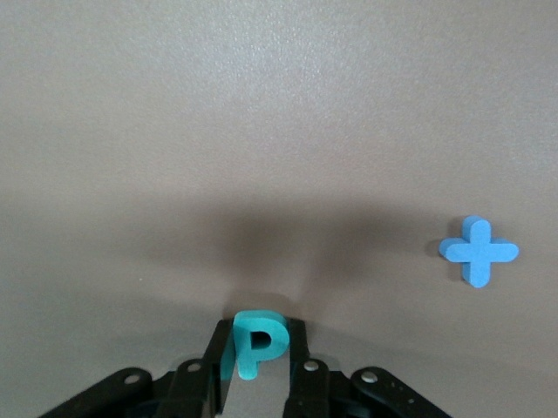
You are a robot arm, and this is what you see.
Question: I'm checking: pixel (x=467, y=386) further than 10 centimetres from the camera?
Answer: Yes.

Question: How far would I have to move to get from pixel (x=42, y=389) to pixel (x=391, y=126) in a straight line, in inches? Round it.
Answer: Roughly 8 inches.

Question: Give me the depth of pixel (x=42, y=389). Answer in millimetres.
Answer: Roughly 166 millimetres.

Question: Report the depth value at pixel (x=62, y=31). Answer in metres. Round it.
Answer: Roughly 0.13 metres.

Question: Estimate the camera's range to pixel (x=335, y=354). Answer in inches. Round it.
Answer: Roughly 6 inches.

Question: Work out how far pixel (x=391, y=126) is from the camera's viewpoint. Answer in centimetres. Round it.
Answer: Roughly 14 centimetres.

